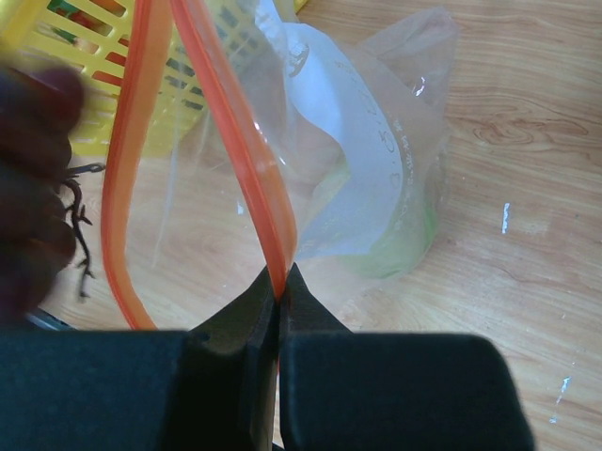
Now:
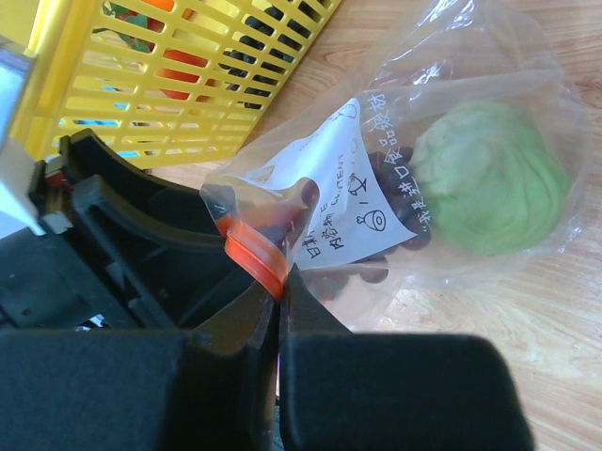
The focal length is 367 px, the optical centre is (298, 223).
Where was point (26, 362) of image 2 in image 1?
on the gripper
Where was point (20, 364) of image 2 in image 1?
on the gripper
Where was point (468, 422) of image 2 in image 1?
on the gripper
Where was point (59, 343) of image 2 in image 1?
on the gripper
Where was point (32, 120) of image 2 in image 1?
out of view
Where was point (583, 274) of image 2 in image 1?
[478, 277]
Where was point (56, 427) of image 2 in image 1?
on the gripper
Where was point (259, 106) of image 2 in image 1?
[200, 107]
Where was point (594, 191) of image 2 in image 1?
[487, 209]
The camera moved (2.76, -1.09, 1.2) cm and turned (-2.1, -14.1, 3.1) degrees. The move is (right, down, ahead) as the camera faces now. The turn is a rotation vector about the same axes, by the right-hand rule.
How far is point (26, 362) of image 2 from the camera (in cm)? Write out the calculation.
Same point in image 1: it moves with the camera, so can't triangulate
Estimated depth ≈ 3.1 cm
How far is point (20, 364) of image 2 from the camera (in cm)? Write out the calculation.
Same point in image 1: it moves with the camera, so can't triangulate
Estimated depth ≈ 3.1 cm
